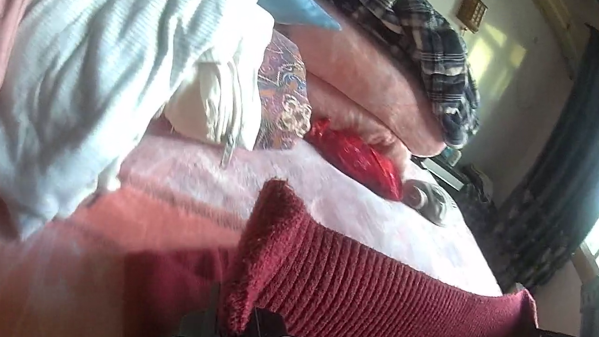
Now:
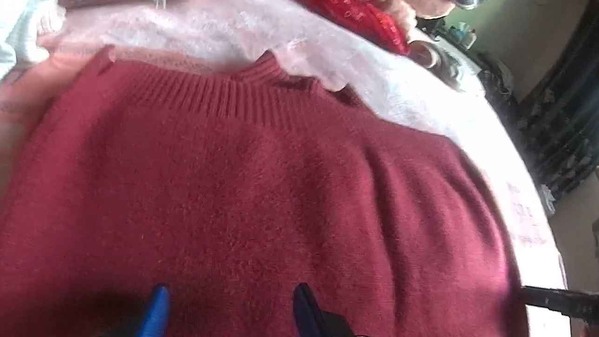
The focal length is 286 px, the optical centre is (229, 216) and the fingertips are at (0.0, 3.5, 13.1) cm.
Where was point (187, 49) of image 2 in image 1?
[240, 212]
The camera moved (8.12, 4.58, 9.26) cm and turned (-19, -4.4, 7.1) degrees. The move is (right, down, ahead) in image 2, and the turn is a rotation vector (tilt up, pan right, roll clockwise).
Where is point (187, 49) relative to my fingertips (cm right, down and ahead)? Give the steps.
Same point in image 1: (240, 212)
Lens distortion: too large to triangulate
Depth ~ 27.4 cm
Right of the camera ~ -4.7 cm
Down from the camera ~ -18.3 cm
From the fingertips = (right, down, depth) - fingertips = (-4.7, -18.3, 27.4) - (0.0, 3.5, 13.1) = (-4.7, -21.8, 14.3) cm
Is that point where the fingertips would close? no
